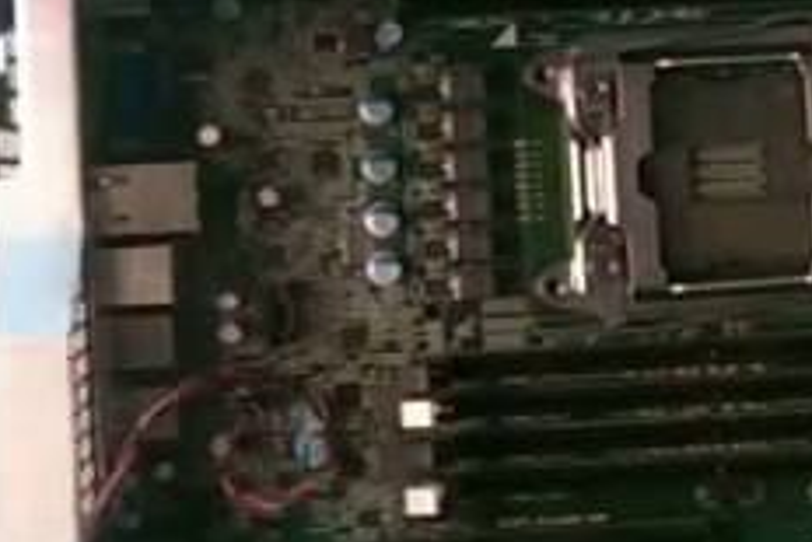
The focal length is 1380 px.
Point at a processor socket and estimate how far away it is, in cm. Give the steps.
Position in the image: (733, 145)
Edge pixels: (705, 29), (722, 312)
Size in pixels = sqrt((722 - 705)^2 + (312 - 29)^2) = 284 px
Real size ≈ 7.5 cm
Depth = focal length * real size / size in pixels = 1380 * 7.5 / 284 = 36.4 cm
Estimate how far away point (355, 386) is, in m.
0.36
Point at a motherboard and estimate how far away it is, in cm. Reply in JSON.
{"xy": [607, 222], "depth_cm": 35.9}
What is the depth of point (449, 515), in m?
0.36
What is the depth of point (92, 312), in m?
0.32
